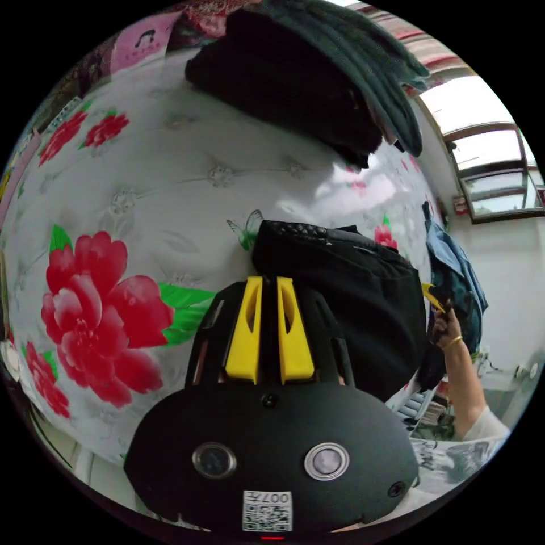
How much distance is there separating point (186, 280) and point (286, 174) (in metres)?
0.21

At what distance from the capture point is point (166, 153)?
144 mm

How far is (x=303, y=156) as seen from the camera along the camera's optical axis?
24.4 cm

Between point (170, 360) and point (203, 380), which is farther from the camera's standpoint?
point (170, 360)

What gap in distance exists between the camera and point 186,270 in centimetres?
16.0

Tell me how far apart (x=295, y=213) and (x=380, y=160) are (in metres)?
0.54

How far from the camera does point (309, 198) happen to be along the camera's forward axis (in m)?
0.24

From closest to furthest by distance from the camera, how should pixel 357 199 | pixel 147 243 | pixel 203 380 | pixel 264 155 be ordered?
pixel 203 380
pixel 147 243
pixel 264 155
pixel 357 199

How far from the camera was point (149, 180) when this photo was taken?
137mm

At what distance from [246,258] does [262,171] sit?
0.14 meters

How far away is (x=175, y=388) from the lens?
14.3cm

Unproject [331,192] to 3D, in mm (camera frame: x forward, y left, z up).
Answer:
(267, -107, 161)

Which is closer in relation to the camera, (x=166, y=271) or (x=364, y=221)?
(x=166, y=271)

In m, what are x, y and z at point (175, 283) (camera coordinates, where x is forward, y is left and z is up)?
(0.153, 0.108, -0.006)

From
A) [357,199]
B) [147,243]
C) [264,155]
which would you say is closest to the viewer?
[147,243]

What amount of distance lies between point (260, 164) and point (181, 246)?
0.17 m

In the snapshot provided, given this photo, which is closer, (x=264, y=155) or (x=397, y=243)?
(x=264, y=155)

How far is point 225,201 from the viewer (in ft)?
0.59

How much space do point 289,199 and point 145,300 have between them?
232 millimetres

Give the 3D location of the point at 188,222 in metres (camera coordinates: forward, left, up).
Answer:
(0.161, 0.099, 0.063)

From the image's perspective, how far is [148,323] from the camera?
137mm

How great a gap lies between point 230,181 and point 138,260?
149 millimetres

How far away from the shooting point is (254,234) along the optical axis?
0.646 ft
